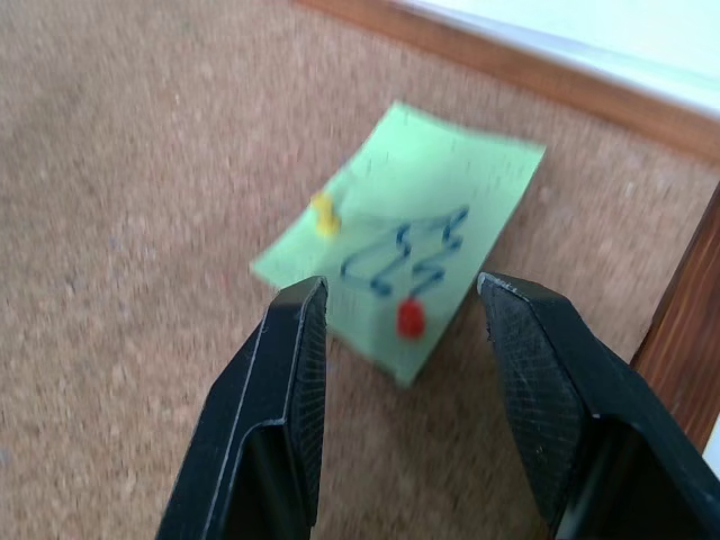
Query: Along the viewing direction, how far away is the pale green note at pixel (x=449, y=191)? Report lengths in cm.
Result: 13.4cm
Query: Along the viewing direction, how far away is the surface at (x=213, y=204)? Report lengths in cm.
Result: 14.1cm
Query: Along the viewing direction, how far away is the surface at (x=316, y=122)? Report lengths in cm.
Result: 15.4cm
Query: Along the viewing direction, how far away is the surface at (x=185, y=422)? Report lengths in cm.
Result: 11.0cm
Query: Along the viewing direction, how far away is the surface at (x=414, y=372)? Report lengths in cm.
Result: 11.0cm
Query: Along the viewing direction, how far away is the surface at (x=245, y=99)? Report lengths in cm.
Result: 16.3cm
